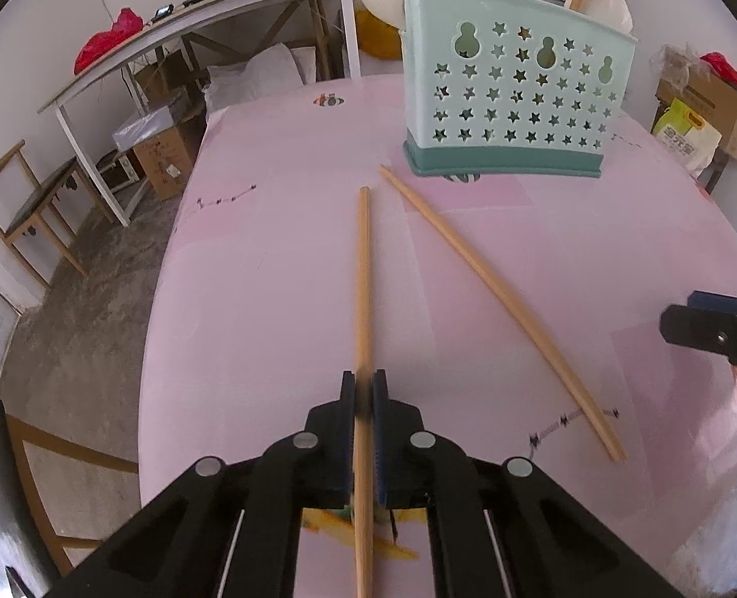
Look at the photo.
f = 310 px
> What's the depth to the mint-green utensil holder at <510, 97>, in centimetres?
16.4 centimetres
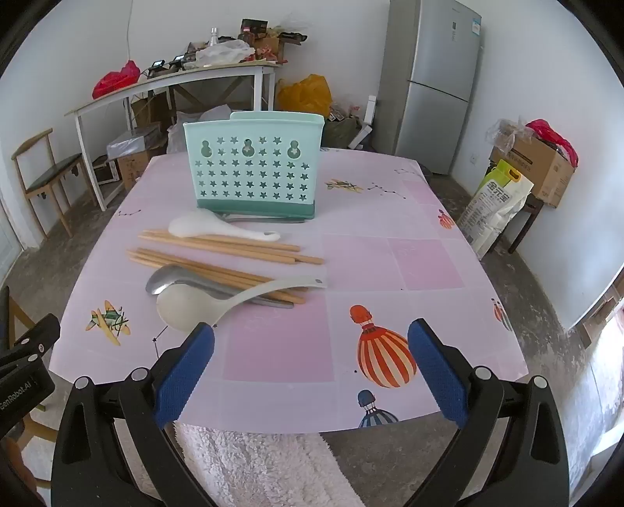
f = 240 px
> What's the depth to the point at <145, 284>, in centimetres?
23.5 centimetres
